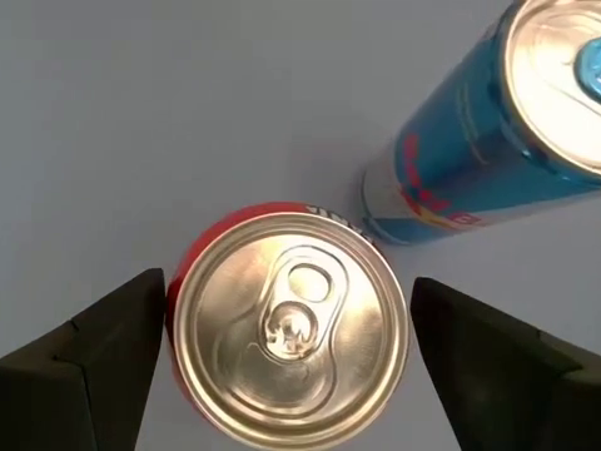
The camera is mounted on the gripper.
Would someone who claims the blue can near [534, 107] lies left of the image centre be mistaken?
Yes
To bring the red Fanta can near [284, 322] into the middle of the view after focusing on the blue can near [534, 107], should I tell the operator to pan left or right?
Left
If your eyes travel down the frame, which of the red Fanta can near [284, 322] or the blue can near [534, 107] is the final one they meet?
The red Fanta can
